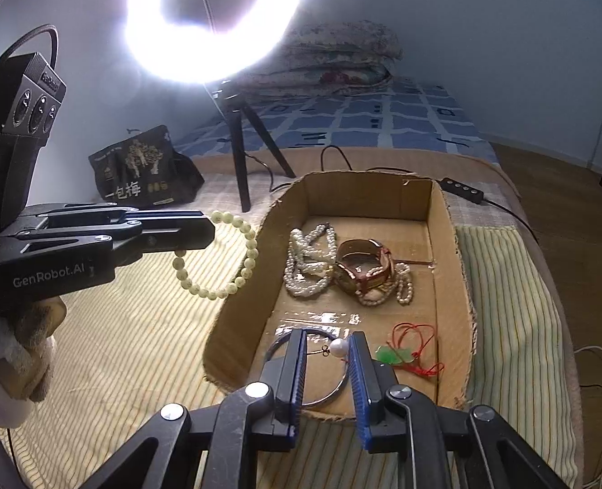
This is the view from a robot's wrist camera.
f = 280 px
Please report how much more distance separates the camera from pixel (x=541, y=171) than from the shallow cardboard box at pixel (x=448, y=239).

Approximately 80.6 centimetres

Camera distance of the bed at pixel (x=140, y=335)?

Approximately 26.7 centimetres

Tell me the distance between the camera and pixel (x=452, y=239).

Approximately 21.5 centimetres

Tell me how far into the scene the corded pendant at pixel (x=400, y=352) sits, measured from the camera.

Approximately 19.8 centimetres

From where the camera stands, is the tripod at pixel (x=238, y=145) or pixel (x=177, y=363) closer?

Pixel (x=177, y=363)

I need the actual distance from the shallow cardboard box at pixel (x=448, y=239) to the bed at pixel (x=140, y=335), not the on-screen one.

Approximately 33.7 centimetres

